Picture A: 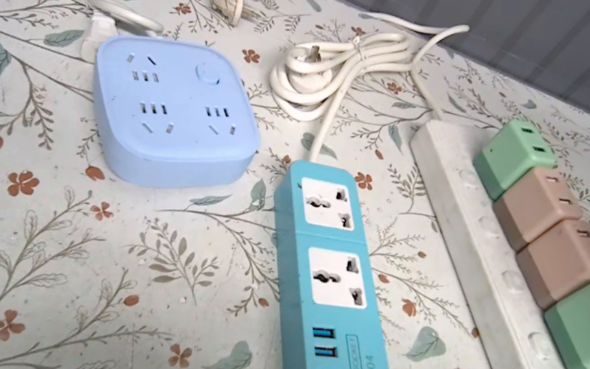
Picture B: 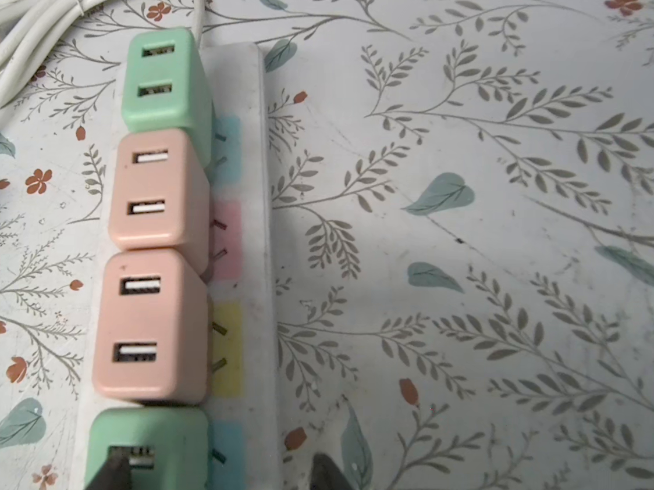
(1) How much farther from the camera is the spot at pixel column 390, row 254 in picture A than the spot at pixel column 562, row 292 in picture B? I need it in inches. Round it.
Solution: 5
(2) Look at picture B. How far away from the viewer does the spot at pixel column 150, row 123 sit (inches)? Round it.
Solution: 5
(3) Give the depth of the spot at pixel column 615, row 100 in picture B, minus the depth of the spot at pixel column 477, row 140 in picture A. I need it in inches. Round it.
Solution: -7
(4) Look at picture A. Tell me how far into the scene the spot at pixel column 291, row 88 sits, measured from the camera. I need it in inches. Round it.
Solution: 15
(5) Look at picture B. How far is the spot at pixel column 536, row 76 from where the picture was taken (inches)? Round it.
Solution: 9
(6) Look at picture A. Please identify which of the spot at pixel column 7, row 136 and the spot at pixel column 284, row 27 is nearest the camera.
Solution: spot at pixel column 7, row 136
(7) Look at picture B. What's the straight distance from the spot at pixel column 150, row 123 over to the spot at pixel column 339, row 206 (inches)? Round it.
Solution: 4
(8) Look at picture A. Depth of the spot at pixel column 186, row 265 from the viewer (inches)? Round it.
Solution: 11
